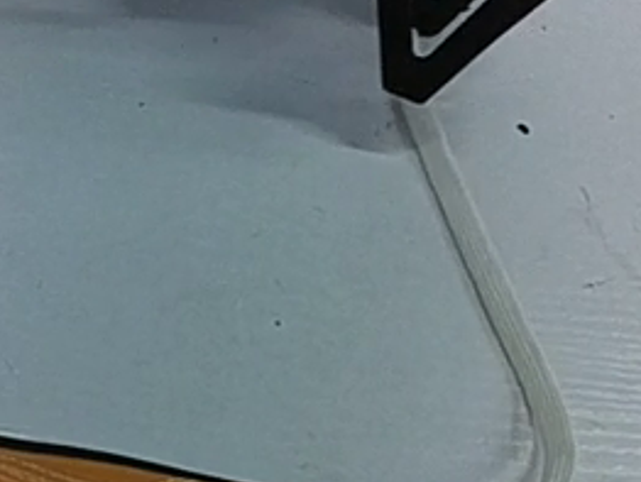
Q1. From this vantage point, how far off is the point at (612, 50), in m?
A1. Roughly 0.321 m.

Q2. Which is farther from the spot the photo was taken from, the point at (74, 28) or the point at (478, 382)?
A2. The point at (74, 28) lies farther out.

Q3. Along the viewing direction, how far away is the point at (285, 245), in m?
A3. Looks like 0.267 m.

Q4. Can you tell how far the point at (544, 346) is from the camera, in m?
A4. That's 0.250 m.

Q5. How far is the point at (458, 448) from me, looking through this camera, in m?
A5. It's about 0.232 m away.

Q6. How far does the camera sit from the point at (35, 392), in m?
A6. Somewhere near 0.238 m.

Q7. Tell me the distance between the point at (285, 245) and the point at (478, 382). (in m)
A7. Somewhere around 0.075 m.

